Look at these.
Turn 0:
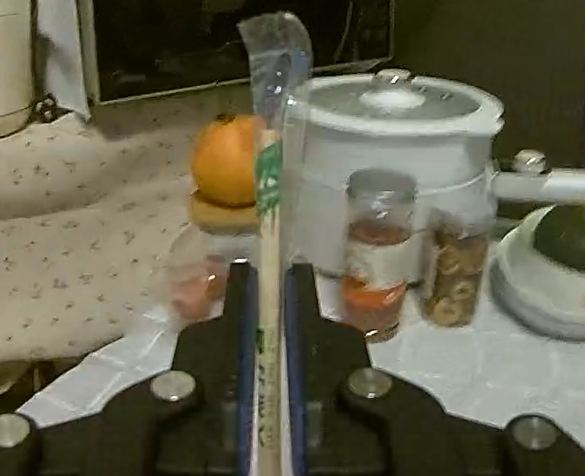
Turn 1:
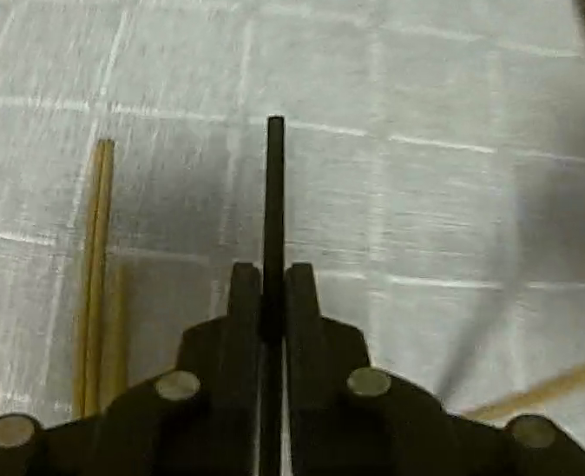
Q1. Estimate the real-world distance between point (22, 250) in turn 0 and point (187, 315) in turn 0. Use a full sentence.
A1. The distance from point (22, 250) in turn 0 to point (187, 315) in turn 0 is 24.1 cm.

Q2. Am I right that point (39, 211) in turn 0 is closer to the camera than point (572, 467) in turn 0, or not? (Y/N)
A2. N

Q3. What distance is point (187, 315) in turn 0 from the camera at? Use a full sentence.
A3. Point (187, 315) in turn 0 appears at a camera distance of 48.2 cm.

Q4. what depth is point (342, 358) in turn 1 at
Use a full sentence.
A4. The distance from the camera to point (342, 358) in turn 1 comes out to 8.7 cm.

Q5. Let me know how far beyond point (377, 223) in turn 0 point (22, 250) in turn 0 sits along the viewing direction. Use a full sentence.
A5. Along the viewing axis, point (22, 250) in turn 0 lies beyond point (377, 223) in turn 0 by 14.5 cm.

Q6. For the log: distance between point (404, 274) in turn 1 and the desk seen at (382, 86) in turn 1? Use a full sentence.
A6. The real-world distance between point (404, 274) in turn 1 and the desk seen at (382, 86) in turn 1 is approximately 10.0 cm.

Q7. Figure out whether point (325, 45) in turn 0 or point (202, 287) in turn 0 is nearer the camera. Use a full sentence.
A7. Of point (202, 287) in turn 0 and point (325, 45) in turn 0, the one in front from the camera's view is point (202, 287) in turn 0.

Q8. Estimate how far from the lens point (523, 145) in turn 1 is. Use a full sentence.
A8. From where the picture was taken, point (523, 145) in turn 1 is about 26.5 cm away.

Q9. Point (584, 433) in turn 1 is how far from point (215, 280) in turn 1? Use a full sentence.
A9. As the crow flies, point (215, 280) in turn 1 to point (584, 433) in turn 1 is 19.1 cm.

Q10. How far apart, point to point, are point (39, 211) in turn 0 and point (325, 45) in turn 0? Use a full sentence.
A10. The Euclidean distance from point (39, 211) in turn 0 to point (325, 45) in turn 0 measures 41.8 cm.

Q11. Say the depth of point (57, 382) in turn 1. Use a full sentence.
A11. The camera sees point (57, 382) in turn 1 at a depth of 20.6 cm.

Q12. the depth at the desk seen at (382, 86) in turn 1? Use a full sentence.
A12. The desk seen at (382, 86) in turn 1 sits 26.7 cm from the camera.

